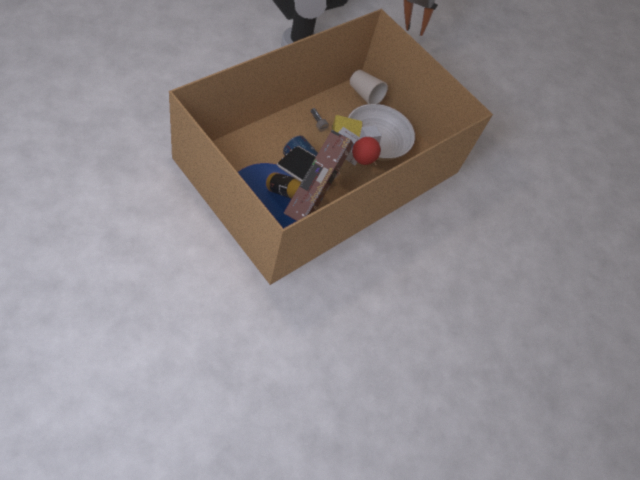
lens-to-bowl at x=389, y=127 distance (cm): 158
lens-to-cup at x=368, y=87 distance (cm): 153
lens-to-box at x=319, y=176 distance (cm): 123
lens-to-surface at x=430, y=170 distance (cm): 139
lens-to-surface at x=407, y=336 distance (cm): 129
lens-to-surface at x=337, y=187 distance (cm): 146
depth to the surface at x=352, y=98 (cm): 162
front-most of the surface at x=337, y=226, the surface at x=382, y=23: surface at x=337, y=226
